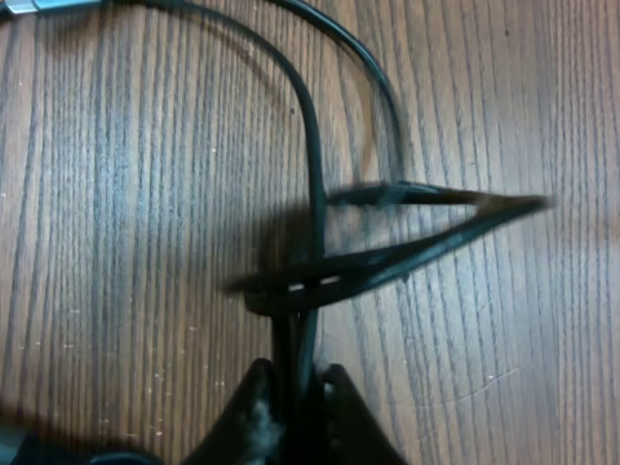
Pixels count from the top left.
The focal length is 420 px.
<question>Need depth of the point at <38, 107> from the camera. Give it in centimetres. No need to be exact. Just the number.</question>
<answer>15</answer>
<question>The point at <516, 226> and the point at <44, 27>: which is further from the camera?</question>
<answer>point at <516, 226></answer>
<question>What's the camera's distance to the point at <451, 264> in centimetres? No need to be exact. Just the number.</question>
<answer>19</answer>
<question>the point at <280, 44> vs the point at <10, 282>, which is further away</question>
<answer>point at <280, 44></answer>
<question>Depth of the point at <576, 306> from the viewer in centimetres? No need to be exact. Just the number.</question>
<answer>21</answer>
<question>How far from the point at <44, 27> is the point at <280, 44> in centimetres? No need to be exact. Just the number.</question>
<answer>9</answer>
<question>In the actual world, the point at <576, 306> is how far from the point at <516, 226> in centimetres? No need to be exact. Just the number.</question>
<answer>5</answer>
